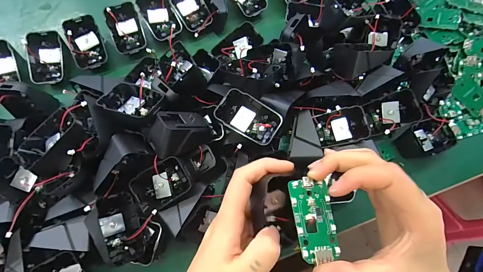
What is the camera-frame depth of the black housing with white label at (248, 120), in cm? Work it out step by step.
Opposite edges: (221, 99), (275, 134)
True span across the view ≈ 7.3 cm
Apparent span = √((275 - 221)² + (134 - 99)²) = 64 px
Focal length ≈ 260 px
Depth = focal length × true span / apparent span = 260 × 7.3 / 64 = 29.7 cm
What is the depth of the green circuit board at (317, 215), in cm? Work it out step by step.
Opposite edges: (306, 176), (323, 263)
True span across the view ≈ 6.7 cm
Apparent span = √((323 - 306)² + (263 - 176)²) = 89 px
Depth = focal length × true span / apparent span = 260 × 6.7 / 89 = 19.6 cm
